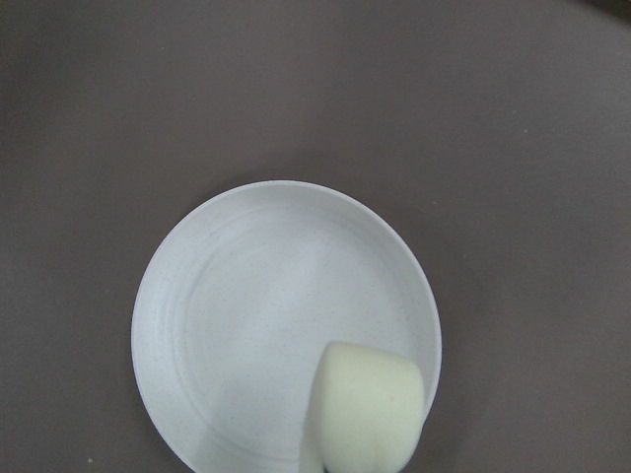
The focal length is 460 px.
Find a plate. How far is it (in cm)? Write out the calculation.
Position in the image: (279, 268)
Edges: (139, 389), (415, 259)
Apparent size = sqrt((415 - 139)**2 + (389 - 259)**2) = 305 px
Physical size ~ 19.6 cm
Depth = focal length * physical size / apparent size = 460 * 19.6 / 305 = 29.6 cm
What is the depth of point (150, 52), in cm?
35.0
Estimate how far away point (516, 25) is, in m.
0.30
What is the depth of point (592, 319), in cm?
27.3
